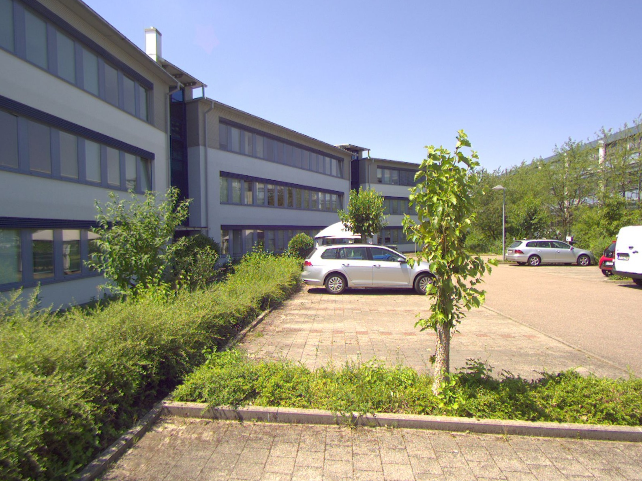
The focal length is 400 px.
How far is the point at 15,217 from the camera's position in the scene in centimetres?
1119

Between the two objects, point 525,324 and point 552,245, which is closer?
point 525,324

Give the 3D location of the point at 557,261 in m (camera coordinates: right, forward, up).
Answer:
(13.51, 23.26, -1.14)

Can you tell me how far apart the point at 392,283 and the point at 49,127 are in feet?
39.2

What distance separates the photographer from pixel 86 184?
46.5 feet

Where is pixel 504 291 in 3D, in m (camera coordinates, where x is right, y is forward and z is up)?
(5.20, 11.50, -1.39)

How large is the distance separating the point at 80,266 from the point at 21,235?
103 inches

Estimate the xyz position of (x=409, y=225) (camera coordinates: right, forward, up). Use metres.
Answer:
(0.85, 3.91, 0.14)

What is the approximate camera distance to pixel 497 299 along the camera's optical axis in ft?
33.4

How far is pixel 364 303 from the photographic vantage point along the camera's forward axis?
9.48 m

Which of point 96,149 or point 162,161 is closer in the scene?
point 96,149

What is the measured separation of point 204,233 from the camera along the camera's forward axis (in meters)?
19.3

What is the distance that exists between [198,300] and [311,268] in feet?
22.7

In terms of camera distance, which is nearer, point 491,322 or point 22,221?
point 491,322

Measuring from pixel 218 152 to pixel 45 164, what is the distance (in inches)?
490

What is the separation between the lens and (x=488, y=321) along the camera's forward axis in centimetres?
752

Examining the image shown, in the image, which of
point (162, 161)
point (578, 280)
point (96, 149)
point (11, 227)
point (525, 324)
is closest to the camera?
point (525, 324)

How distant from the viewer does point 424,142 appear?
145 inches

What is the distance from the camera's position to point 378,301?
9.94m

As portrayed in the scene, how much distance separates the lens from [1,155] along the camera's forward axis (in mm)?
11002

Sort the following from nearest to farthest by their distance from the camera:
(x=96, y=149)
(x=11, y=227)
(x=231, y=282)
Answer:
(x=231, y=282) < (x=11, y=227) < (x=96, y=149)

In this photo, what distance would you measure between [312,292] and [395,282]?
2.46 meters

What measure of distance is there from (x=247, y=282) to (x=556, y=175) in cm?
2949
